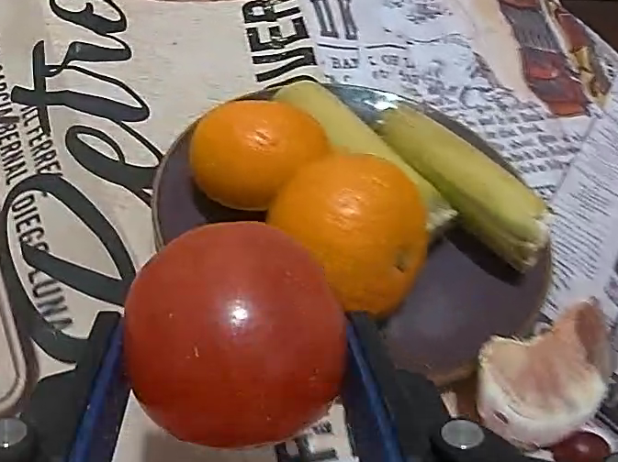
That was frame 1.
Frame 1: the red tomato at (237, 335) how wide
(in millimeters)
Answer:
43 mm.
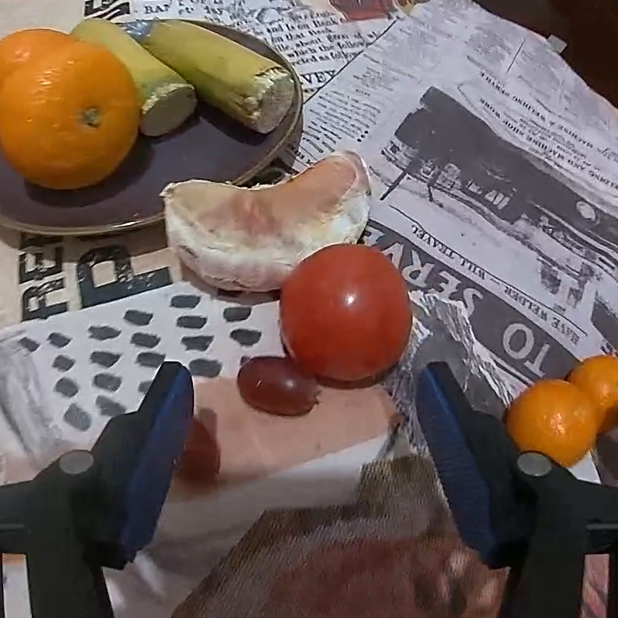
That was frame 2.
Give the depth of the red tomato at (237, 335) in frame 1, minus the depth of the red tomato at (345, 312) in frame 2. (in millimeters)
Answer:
-51 mm.
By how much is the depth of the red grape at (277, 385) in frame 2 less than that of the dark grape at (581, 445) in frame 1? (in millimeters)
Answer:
30 mm.
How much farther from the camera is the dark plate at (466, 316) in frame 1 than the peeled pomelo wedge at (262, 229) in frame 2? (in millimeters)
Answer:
52 mm.
